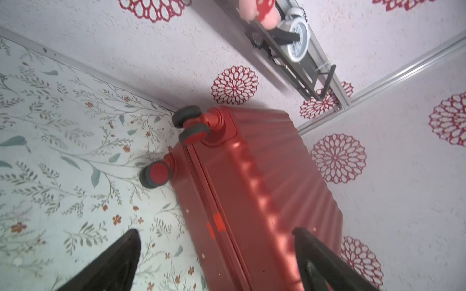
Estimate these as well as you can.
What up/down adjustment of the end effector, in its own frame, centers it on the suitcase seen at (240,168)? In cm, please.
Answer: For the arm to point straight at the suitcase seen at (240,168), its up/down shift in gripper coordinates is 6.6 centimetres down.
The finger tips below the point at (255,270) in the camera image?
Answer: No.
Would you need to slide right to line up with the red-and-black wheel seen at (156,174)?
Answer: No.
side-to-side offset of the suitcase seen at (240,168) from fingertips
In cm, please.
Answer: 3.0 centimetres right, approximately.
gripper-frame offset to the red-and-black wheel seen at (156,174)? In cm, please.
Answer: Move 14.1 centimetres left, 12.4 centimetres down and 22.4 centimetres forward.
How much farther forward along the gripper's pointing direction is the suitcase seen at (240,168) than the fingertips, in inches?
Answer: 6.3 inches in the pointing direction.
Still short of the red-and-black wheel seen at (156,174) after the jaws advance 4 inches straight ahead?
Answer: Yes.
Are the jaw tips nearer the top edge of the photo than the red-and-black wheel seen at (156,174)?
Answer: No.
